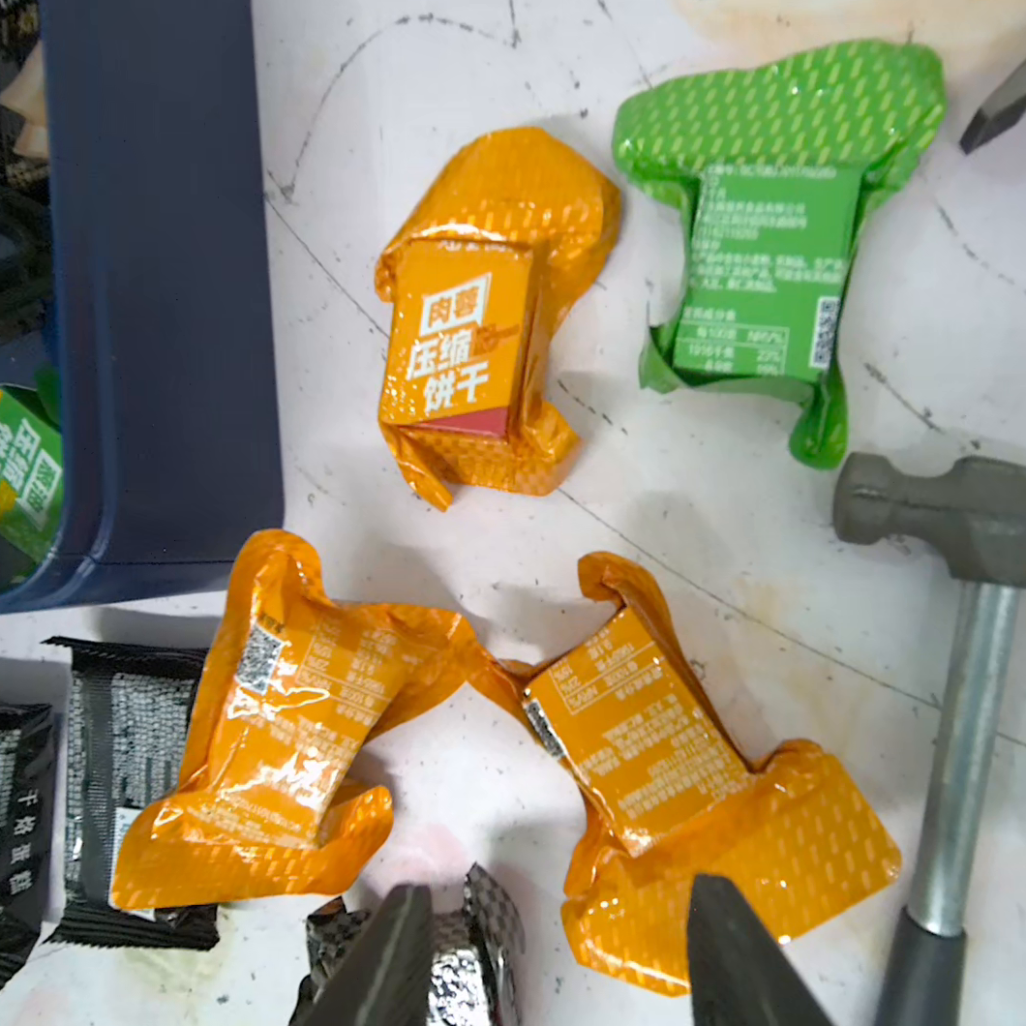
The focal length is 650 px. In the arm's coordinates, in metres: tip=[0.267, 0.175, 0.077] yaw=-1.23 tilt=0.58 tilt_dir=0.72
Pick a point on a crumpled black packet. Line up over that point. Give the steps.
Crumpled black packet: at (468, 982)
Spot straight below the gripper: (606, 816)
Gap right in the picture ≈ -0.031 m
Gap up in the picture ≈ -0.038 m
Picture right, in the arm's axes = (cos(yaw), sin(yaw)) = (cos(-1.23), sin(-1.23)) = (0.334, -0.942)
Picture up, in the arm's axes = (-sin(yaw), cos(yaw)) = (0.942, 0.334)
Move = gap right · picture right + gap up · picture up = -0.031 · (0.334, -0.942) + (-0.038) · (0.942, 0.334) = (-0.046, 0.017) m
Target = tip + move = (0.267, 0.175) + (-0.046, 0.017) = (0.221, 0.192) m
Distance to move = √((-0.046)² + 0.017²) = 0.049 m
Lined up before moving (within 0.02 m)? 0.049 ≥ 0.02, so no
